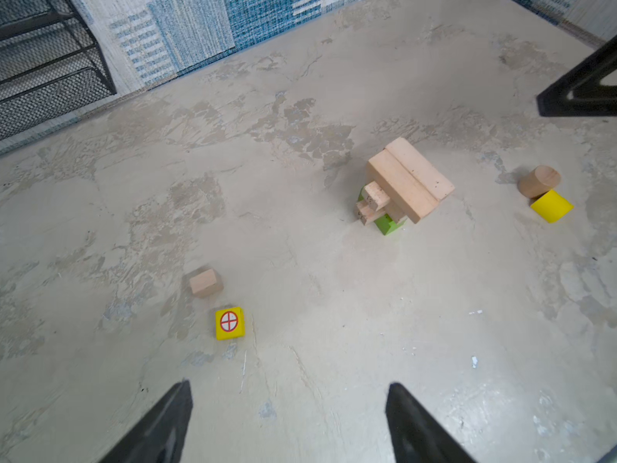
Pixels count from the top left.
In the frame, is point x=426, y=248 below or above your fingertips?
Above.
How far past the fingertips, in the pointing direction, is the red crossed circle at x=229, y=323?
154 millimeters.
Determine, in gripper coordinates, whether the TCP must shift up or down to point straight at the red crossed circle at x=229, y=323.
Down.
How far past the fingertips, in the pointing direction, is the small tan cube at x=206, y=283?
181 millimeters.
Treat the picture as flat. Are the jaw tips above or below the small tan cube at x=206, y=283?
Below.
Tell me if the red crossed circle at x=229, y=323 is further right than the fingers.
No.
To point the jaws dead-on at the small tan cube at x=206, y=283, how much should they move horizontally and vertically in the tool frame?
Left by 93 millimeters, down by 108 millimeters.
